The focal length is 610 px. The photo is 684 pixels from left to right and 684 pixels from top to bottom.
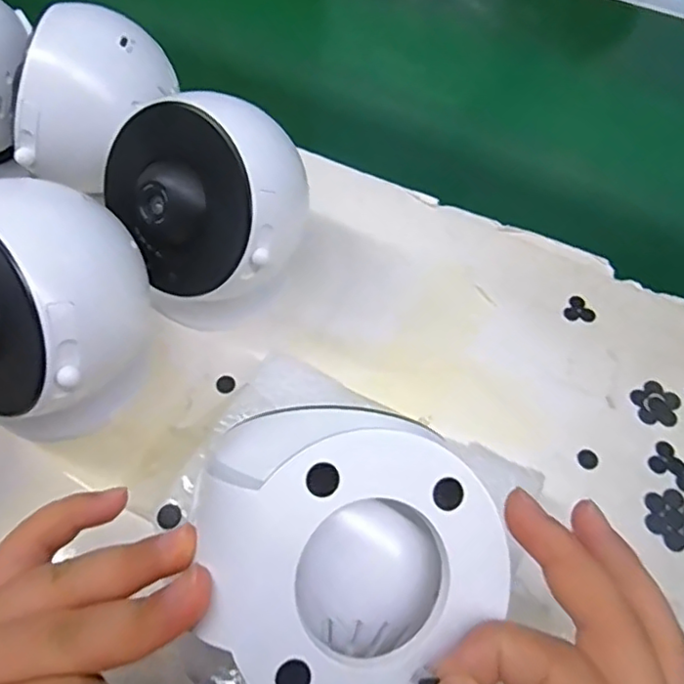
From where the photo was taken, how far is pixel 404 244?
1.308 feet

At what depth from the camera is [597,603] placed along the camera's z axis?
7.29 inches

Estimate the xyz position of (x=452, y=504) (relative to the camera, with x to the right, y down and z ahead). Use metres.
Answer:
(0.034, 0.049, 0.196)

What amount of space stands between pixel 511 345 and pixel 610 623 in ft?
0.67

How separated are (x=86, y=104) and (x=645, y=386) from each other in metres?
0.35

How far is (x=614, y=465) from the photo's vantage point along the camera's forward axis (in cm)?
33.2

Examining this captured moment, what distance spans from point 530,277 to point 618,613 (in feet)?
0.80

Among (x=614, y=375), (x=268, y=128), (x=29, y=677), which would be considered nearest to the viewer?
(x=29, y=677)

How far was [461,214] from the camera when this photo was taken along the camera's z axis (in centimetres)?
41.4

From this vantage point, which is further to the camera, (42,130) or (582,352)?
(582,352)

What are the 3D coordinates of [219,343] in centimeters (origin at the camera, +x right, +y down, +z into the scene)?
(-7.1, -0.1, 35.9)

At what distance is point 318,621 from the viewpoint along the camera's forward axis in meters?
0.20

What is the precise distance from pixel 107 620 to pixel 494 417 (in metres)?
0.23

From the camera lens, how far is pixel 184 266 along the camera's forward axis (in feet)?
1.02

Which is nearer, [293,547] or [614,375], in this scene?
[293,547]

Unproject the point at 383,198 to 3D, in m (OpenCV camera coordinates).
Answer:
(0.029, -0.102, 0.419)

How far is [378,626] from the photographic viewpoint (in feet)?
0.68

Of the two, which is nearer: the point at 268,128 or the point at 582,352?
the point at 268,128

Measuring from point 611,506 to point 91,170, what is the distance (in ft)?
1.09

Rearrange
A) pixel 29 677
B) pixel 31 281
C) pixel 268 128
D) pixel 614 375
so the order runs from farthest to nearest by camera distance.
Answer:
pixel 614 375 > pixel 268 128 > pixel 31 281 > pixel 29 677

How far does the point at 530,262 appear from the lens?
396 mm

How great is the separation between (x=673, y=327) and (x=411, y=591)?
25.9 cm

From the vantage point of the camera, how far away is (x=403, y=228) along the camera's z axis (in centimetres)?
40.6
